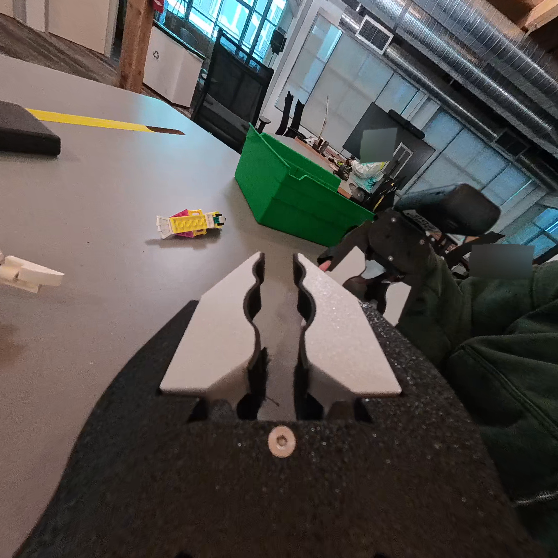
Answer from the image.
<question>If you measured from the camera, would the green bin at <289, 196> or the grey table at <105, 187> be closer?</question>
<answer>grey table</answer>
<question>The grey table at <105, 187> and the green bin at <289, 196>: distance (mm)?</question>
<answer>234</answer>
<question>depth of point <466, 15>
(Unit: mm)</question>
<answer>3036</answer>
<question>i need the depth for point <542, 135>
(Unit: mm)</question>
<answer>3790</answer>
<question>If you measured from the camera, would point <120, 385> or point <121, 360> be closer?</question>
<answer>point <120, 385></answer>
